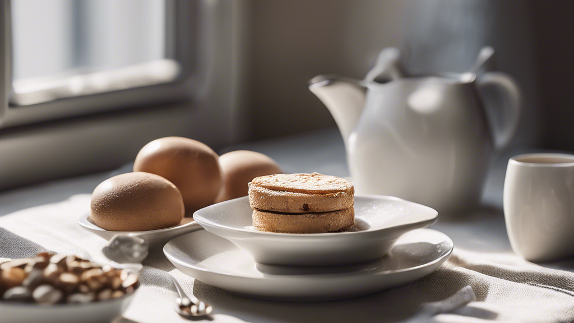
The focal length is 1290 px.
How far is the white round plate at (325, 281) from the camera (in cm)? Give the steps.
Edge pixels: (165, 256), (450, 254)
True span across the view ≈ 16.1 cm
Span in pixels = √((450 - 165)² + (256 - 254)²) = 285 px
Distance = focal length × true span / span in pixels = 1290 × 16.1 / 285 = 72.9 cm
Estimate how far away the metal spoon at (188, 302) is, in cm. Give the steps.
Edge pixels: (168, 274), (212, 308)
True span across the view ≈ 3.0 cm
Span in pixels = √((212 - 168)² + (308 - 274)²) = 56 px
Distance = focal length × true span / span in pixels = 1290 × 3.0 / 56 = 69.1 cm
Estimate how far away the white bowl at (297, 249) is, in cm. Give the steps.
Edge pixels: (193, 218), (437, 215)
True span across the view ≈ 13.8 cm
Span in pixels = √((437 - 193)² + (218 - 215)²) = 244 px
Distance = focal length × true span / span in pixels = 1290 × 13.8 / 244 = 73.0 cm
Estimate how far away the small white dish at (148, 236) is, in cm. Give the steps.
Edge pixels: (78, 224), (202, 227)
True span across the view ≈ 7.5 cm
Span in pixels = √((202 - 78)² + (227 - 224)²) = 124 px
Distance = focal length × true span / span in pixels = 1290 × 7.5 / 124 = 78.0 cm
